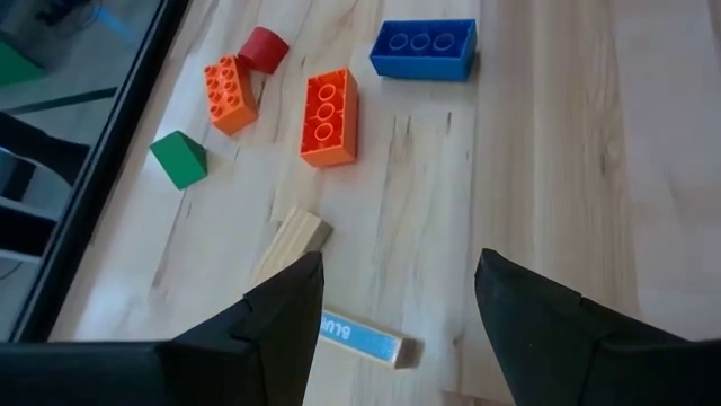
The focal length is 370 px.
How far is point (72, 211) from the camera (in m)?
0.319
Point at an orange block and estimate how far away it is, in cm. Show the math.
Location: (329, 140)
Opposite edges: (304, 116), (356, 118)
Span in pixels = sqrt((356 - 304)^2 + (118 - 116)^2) = 52 px
Actual span ≈ 3.6 cm
Depth = focal length * actual span / span in pixels = 370 * 3.6 / 52 = 25.6 cm
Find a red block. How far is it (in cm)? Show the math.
Location: (264, 51)
Opposite edges: (246, 40), (279, 62)
Span in pixels = sqrt((279 - 246)^2 + (62 - 40)^2) = 40 px
Actual span ≈ 3.2 cm
Depth = focal length * actual span / span in pixels = 370 * 3.2 / 40 = 29.6 cm
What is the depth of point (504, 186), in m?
0.205
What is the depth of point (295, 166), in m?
0.266
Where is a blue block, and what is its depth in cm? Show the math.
Location: (424, 49)
Opposite edges: (372, 50), (474, 50)
Span in pixels = 474 - 372 = 102 px
Actual span ≈ 6.7 cm
Depth = focal length * actual span / span in pixels = 370 * 6.7 / 102 = 24.3 cm
